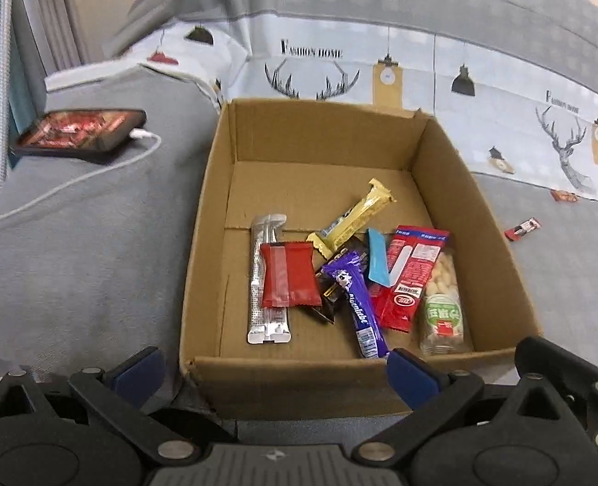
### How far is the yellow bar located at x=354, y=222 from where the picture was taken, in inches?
15.2 inches

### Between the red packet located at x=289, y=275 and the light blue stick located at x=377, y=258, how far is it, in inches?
3.7 inches

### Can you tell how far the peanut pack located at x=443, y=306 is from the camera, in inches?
12.5 inches

